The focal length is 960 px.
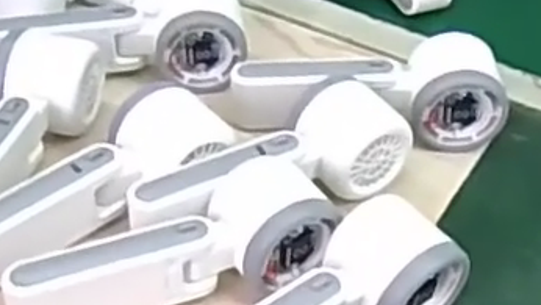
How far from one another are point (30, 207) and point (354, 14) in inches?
12.87

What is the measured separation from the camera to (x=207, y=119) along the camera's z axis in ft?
1.794

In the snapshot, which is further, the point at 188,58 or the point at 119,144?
the point at 188,58

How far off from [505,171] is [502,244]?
6.6 centimetres

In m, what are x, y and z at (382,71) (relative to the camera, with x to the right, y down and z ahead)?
(0.069, -0.050, 0.595)

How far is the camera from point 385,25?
2.355 ft

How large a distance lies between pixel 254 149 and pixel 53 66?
13.4 cm

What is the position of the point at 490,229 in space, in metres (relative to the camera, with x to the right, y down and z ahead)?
(0.127, 0.044, 0.554)

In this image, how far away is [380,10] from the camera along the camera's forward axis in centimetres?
74.6

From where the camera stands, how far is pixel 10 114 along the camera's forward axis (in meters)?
0.536

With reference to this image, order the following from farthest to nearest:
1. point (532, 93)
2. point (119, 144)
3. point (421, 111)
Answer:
point (532, 93) > point (421, 111) > point (119, 144)

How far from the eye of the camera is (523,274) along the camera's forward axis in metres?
0.529

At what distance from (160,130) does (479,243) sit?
0.629 feet

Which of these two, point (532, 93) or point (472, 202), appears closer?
point (472, 202)

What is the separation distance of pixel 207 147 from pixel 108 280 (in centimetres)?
10.4

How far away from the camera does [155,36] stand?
62.1 centimetres

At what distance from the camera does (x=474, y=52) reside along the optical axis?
0.604 metres

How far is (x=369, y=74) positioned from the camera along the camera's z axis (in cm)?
59.1

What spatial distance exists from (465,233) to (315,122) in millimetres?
107

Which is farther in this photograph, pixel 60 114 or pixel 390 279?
pixel 60 114

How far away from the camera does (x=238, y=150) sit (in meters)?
0.531

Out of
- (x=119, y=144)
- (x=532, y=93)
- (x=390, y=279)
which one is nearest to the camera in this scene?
(x=390, y=279)

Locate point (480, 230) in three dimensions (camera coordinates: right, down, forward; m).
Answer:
(0.121, 0.045, 0.553)
